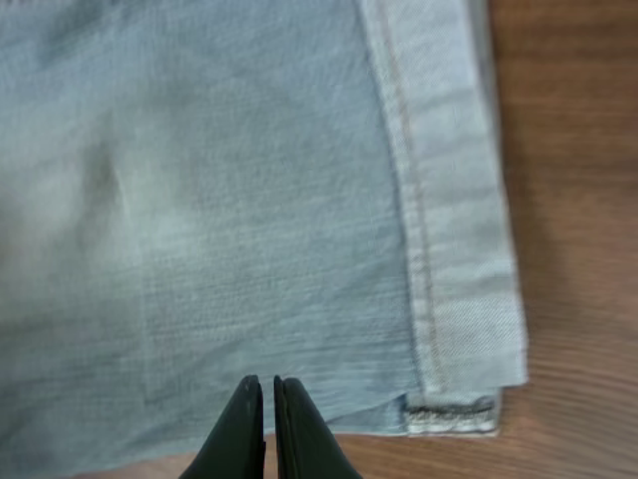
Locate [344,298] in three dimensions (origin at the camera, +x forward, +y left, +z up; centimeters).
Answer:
(18.3, -1.0, -2.5)

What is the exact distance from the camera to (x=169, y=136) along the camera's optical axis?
0.193 m

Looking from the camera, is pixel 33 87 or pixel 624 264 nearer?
pixel 624 264

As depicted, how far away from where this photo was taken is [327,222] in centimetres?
18.3

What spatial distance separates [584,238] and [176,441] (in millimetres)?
194

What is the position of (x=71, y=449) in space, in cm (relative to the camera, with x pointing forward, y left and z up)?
(20.9, 12.7, -10.8)

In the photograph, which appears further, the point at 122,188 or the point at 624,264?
the point at 122,188

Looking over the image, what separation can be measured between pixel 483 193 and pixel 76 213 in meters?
0.186

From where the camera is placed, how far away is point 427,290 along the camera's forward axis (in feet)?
0.581

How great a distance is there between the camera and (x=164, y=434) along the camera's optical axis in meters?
0.200

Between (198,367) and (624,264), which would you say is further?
(198,367)

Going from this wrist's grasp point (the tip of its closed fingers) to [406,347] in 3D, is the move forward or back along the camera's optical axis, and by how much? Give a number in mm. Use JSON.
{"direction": "forward", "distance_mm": 85}

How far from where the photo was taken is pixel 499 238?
172mm

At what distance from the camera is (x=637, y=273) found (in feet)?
0.542

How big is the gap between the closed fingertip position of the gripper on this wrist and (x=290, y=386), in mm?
11

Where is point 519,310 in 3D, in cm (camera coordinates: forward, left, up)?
(17.0, -7.5, -2.7)

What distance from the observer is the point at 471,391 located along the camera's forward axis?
0.176 m

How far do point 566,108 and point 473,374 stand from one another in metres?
0.105

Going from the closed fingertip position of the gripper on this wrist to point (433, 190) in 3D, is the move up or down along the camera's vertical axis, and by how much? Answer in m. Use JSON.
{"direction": "up", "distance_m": 0.054}

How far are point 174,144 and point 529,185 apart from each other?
0.488 feet

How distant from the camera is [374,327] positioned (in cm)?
18.1

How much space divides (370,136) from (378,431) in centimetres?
12.3

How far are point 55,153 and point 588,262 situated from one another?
9.45 inches

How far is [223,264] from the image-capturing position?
0.192 m

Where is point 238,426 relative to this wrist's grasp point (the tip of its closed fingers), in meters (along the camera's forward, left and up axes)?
(-0.027, 0.003, 0.005)
